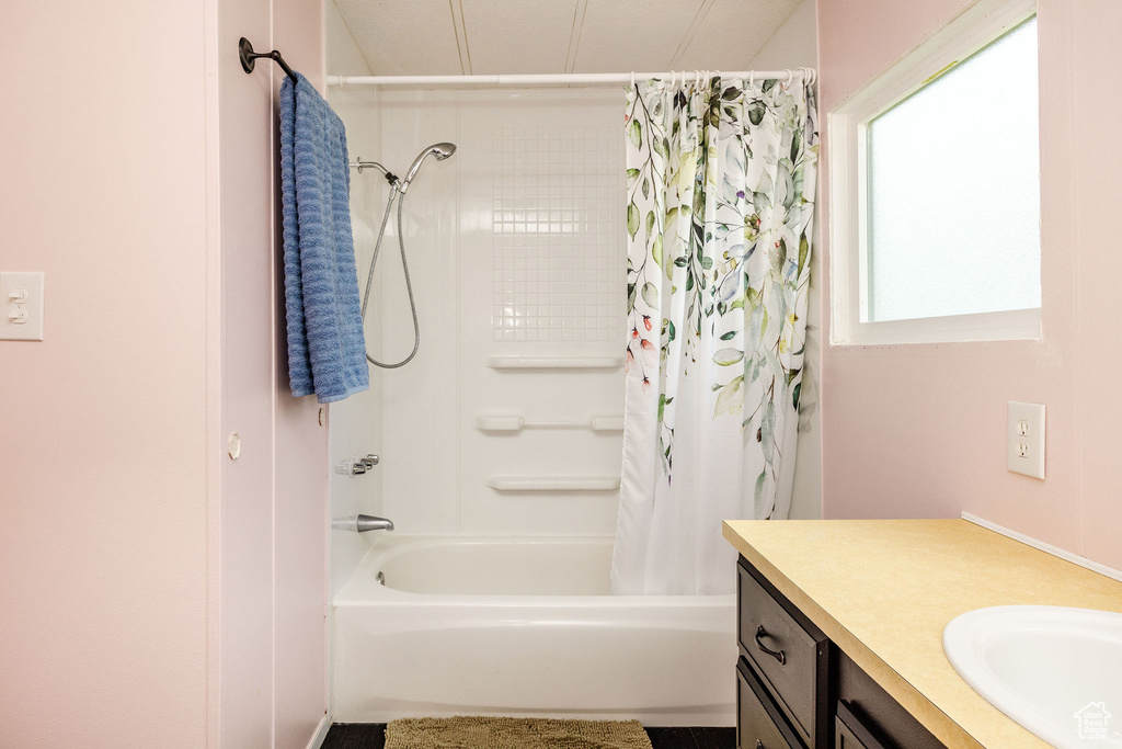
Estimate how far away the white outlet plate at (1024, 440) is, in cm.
99.4
